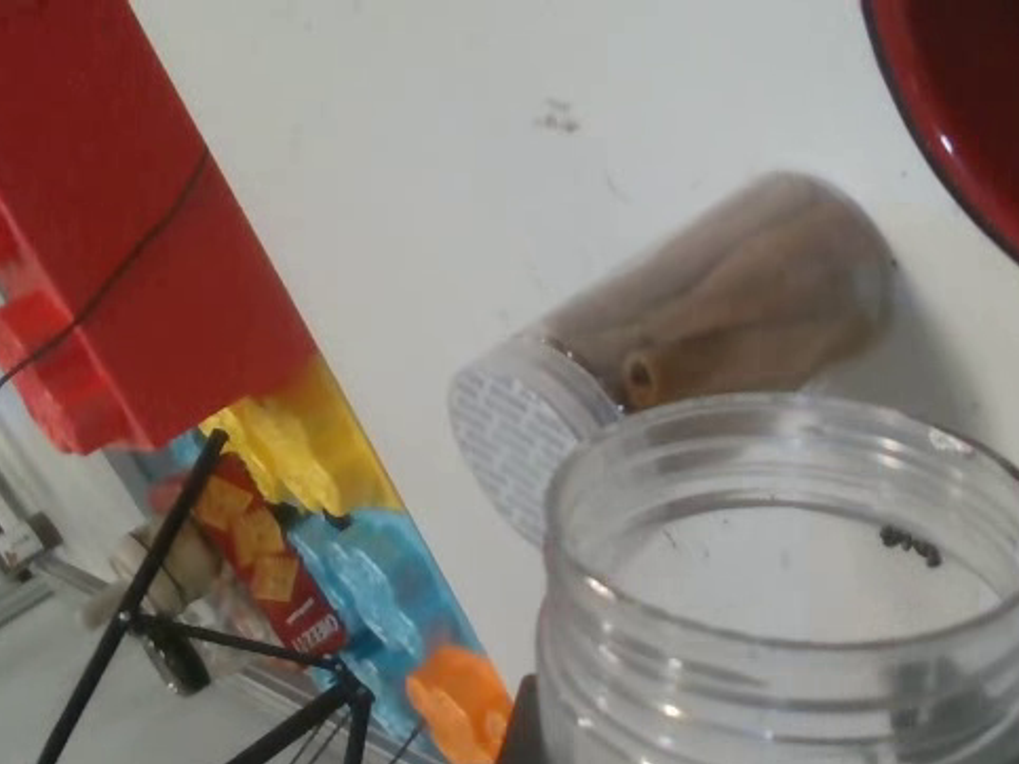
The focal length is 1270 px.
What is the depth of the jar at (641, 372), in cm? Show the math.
True span ≈ 13.0 cm
Opposite edges: (475, 476), (872, 228)
Span in pixels = √((872 - 475)² + (476 - 228)²) = 468 px
Distance from the camera = focal length · true span / span in pixels = 1270 · 13.0 / 468 = 35.3 cm
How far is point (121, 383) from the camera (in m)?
0.885
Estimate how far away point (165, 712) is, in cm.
180.7
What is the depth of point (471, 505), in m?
0.674
